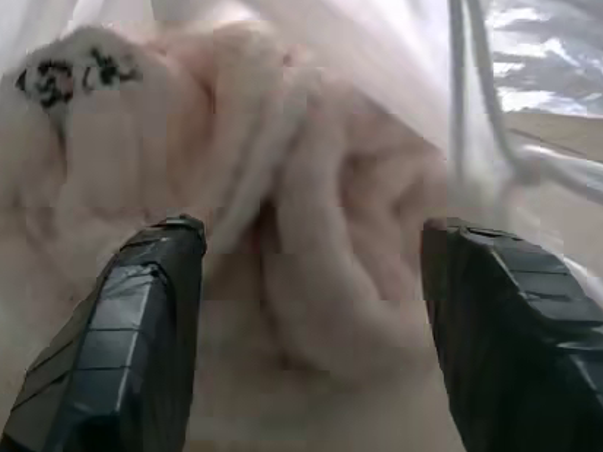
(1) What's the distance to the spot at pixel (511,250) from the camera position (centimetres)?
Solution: About 8.1 cm
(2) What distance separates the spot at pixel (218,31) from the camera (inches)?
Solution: About 5.7 in
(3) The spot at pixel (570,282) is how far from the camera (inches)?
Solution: About 3.0 in
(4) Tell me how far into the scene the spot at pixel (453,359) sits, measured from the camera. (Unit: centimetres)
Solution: About 8.7 cm
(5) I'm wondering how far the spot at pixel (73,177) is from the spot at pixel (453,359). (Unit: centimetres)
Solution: About 10.1 cm
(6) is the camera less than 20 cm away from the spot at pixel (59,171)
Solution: Yes
